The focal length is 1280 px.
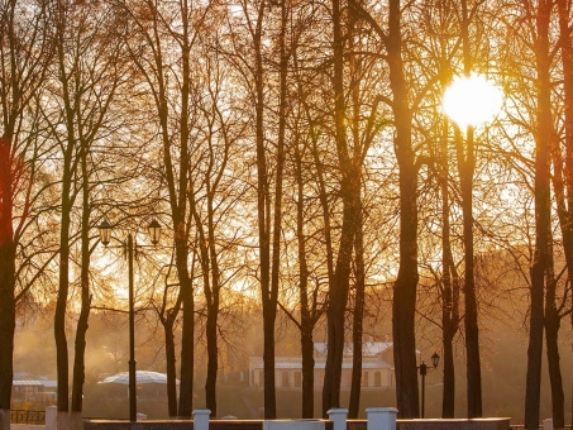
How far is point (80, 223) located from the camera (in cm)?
3965

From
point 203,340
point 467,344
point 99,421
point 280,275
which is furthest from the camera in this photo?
point 203,340

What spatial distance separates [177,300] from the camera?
41.3 metres

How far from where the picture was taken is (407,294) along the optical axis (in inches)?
1014

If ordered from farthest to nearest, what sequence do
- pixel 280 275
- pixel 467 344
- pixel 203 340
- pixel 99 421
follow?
pixel 203 340
pixel 280 275
pixel 467 344
pixel 99 421

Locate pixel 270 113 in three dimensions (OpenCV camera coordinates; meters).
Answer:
(-0.45, -2.81, 35.35)

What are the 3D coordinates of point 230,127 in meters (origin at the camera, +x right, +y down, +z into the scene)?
(-1.66, -2.63, 38.15)

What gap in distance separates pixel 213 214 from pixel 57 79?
6.29m

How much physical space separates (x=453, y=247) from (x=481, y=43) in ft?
22.3

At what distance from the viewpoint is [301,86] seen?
87.4ft

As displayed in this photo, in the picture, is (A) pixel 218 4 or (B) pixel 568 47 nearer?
(B) pixel 568 47

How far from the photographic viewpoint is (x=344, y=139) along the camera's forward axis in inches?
1172

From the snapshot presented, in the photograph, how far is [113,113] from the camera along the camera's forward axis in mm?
39101

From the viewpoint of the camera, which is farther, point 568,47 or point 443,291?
point 443,291

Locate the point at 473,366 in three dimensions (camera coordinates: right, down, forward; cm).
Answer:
(447, 362, 3102)

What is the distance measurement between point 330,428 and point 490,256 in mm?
10698

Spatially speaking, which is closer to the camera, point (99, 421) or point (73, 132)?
point (99, 421)

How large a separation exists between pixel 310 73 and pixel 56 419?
19.4 metres

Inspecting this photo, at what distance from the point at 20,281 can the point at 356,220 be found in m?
14.0

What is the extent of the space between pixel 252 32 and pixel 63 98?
6255 millimetres

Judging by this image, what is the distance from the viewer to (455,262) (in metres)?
35.2

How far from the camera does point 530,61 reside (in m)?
28.4

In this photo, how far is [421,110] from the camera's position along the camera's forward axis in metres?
28.4
